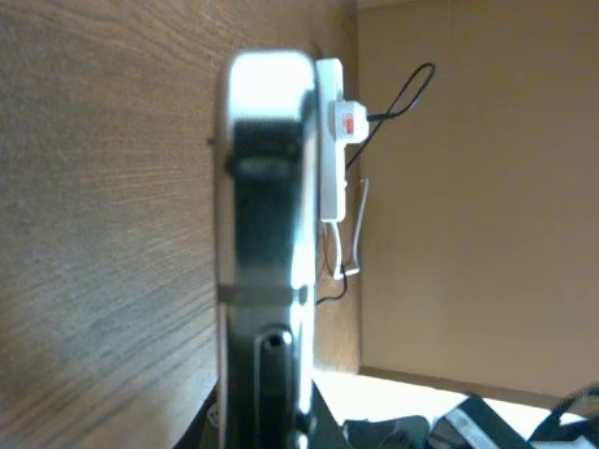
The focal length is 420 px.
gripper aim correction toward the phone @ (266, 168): 0 millimetres to the left; 56 millimetres up.
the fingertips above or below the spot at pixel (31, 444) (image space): Above.
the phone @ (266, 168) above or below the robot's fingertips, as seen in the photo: Above.
